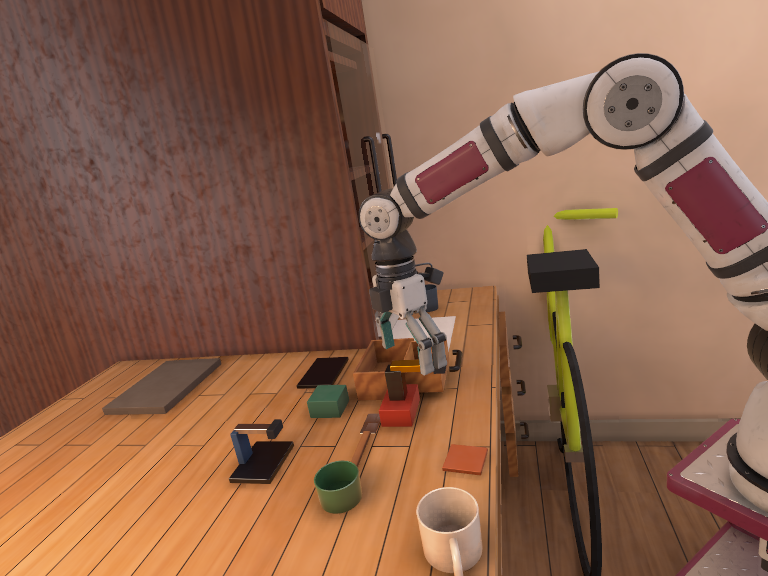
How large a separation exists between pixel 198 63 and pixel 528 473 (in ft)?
5.865

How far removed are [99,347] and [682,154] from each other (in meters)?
1.803

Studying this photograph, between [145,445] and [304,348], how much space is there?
0.521 m

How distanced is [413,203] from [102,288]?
1.352m

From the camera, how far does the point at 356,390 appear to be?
116.7cm

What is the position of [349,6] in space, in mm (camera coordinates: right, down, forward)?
(-103, -843, 1440)

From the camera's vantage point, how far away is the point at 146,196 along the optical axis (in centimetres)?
145.5

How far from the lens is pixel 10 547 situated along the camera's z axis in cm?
87.7

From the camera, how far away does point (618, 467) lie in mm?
1819

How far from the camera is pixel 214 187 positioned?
1396 millimetres

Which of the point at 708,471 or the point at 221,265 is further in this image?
the point at 221,265

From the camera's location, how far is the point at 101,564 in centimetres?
80.3

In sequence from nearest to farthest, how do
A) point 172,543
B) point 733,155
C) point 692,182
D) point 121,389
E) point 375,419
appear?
point 692,182
point 172,543
point 375,419
point 121,389
point 733,155

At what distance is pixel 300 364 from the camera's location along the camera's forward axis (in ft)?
4.688

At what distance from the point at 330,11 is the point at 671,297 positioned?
1.491m

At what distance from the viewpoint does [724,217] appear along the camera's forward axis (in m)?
0.546

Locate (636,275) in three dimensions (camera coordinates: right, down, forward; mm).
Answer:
(919, -45, 1750)

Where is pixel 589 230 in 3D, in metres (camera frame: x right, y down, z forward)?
(0.741, -0.207, 1.734)

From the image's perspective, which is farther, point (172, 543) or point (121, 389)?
point (121, 389)

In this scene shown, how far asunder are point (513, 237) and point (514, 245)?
0.102ft

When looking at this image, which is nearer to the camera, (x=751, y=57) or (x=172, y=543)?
(x=172, y=543)

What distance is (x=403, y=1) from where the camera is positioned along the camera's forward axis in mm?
1623

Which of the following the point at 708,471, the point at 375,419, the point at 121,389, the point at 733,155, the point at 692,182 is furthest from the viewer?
the point at 733,155
